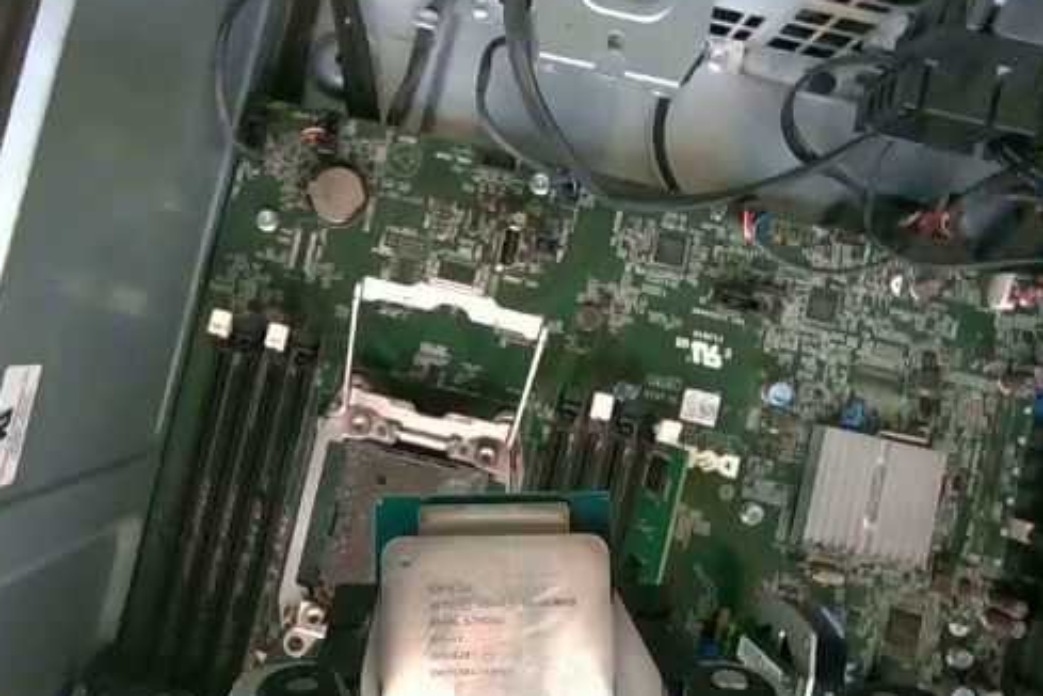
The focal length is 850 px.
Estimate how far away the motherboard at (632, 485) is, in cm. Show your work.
Real size ≈ 30.3 cm
Endpoints: (180, 385), (1002, 568)
Size in the image = √((1002 - 180)² + (568 - 385)²) = 842 px
Depth = focal length × real size / size in the image = 850 × 30.3 / 842 = 30.6 cm
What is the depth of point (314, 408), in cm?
30.6
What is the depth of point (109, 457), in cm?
26.3
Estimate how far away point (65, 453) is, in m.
0.233
